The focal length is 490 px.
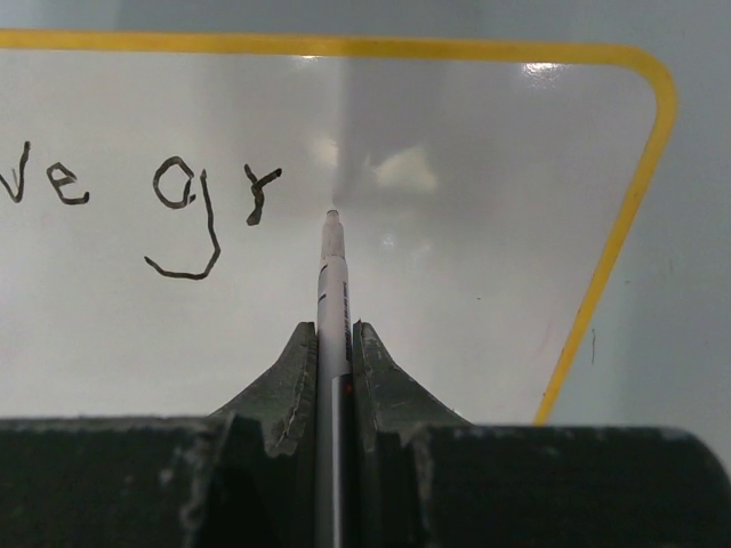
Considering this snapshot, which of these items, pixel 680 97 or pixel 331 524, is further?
pixel 680 97

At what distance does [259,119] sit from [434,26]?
289 millimetres

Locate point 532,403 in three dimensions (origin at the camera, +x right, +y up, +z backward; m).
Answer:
(0.089, -0.070, -0.267)

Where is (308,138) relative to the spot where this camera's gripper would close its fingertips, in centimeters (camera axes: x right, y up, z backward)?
(-1.3, 6.8, -3.2)

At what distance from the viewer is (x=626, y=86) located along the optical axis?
0.17 metres

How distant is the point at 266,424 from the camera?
75 millimetres

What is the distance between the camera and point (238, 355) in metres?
0.25

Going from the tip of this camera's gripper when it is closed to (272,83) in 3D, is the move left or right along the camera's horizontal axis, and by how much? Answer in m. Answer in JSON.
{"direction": "left", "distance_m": 0.024}

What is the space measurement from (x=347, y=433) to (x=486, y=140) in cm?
12.4

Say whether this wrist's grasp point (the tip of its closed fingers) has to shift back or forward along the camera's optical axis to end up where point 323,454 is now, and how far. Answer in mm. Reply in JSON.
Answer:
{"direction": "back", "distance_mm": 55}

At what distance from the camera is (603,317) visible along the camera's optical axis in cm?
36.5

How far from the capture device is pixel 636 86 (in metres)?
0.17

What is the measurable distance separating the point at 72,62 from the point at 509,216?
0.17m

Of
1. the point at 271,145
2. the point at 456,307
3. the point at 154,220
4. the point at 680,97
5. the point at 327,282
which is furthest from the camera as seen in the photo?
the point at 680,97

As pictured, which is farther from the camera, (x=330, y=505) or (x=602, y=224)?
(x=602, y=224)

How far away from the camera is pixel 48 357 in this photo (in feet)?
0.84

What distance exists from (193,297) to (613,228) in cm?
18.5

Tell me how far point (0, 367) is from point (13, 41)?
0.610 ft

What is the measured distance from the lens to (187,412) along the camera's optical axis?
0.28 m

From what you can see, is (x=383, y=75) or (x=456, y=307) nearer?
(x=383, y=75)

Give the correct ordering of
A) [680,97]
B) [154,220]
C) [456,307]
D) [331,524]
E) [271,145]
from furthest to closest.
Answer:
1. [680,97]
2. [456,307]
3. [154,220]
4. [271,145]
5. [331,524]

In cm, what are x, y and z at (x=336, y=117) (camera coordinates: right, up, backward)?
(-1.1, 5.6, -17.6)

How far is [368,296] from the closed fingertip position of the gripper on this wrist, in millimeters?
78

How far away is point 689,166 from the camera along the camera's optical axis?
38.3 centimetres

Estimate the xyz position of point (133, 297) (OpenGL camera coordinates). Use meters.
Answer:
(-0.112, -0.011, -0.230)

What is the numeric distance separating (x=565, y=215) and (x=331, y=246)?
3.73 inches

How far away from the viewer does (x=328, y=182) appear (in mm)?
192
